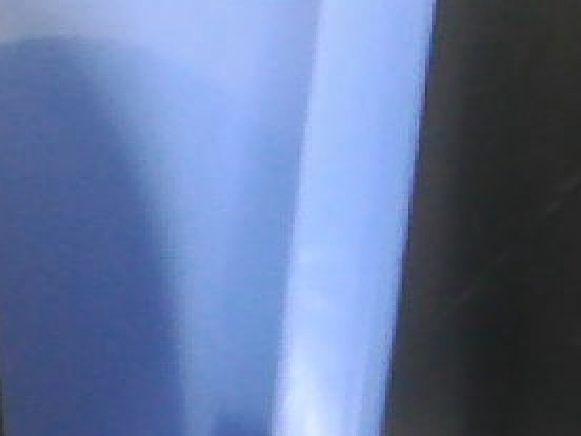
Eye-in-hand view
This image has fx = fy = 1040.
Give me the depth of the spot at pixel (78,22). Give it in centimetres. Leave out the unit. 18.9
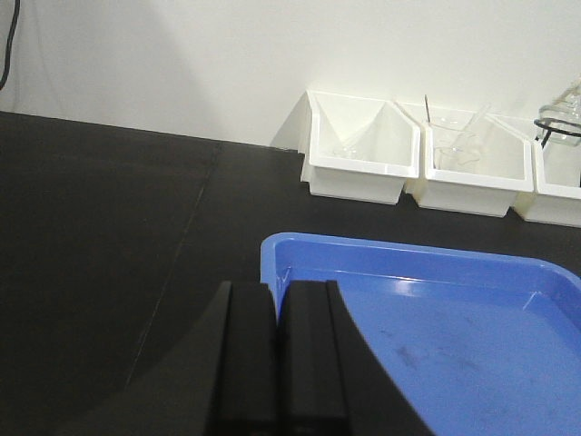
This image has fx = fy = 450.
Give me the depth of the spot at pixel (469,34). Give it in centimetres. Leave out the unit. 76.1
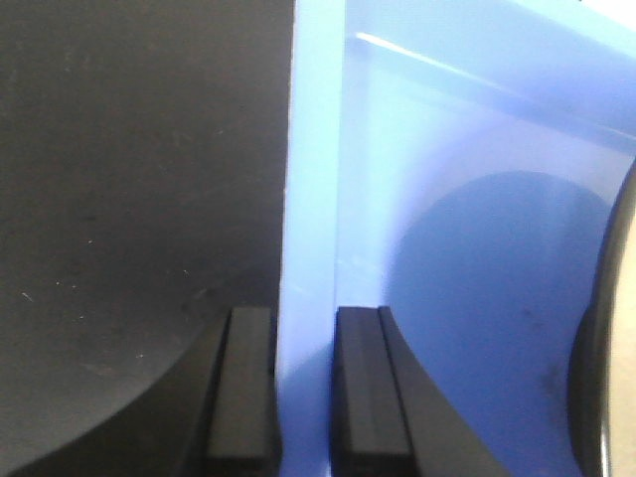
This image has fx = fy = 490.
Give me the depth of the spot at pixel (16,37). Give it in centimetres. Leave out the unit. 33.4
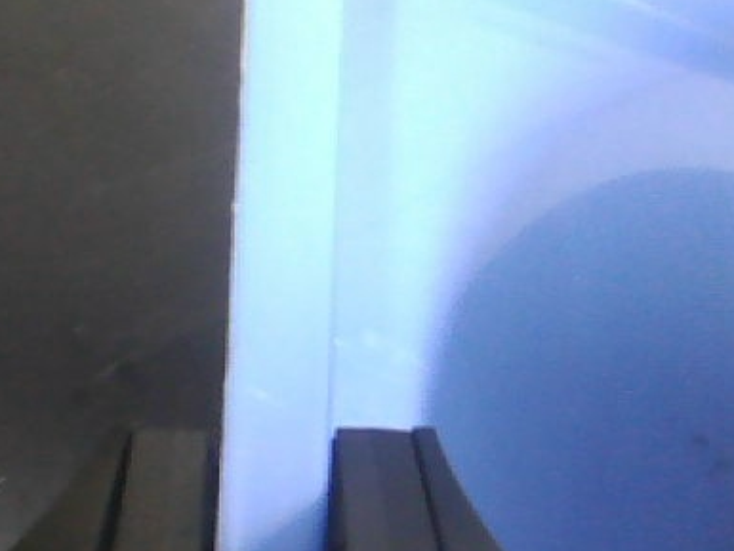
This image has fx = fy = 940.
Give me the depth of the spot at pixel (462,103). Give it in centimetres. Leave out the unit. 19.3
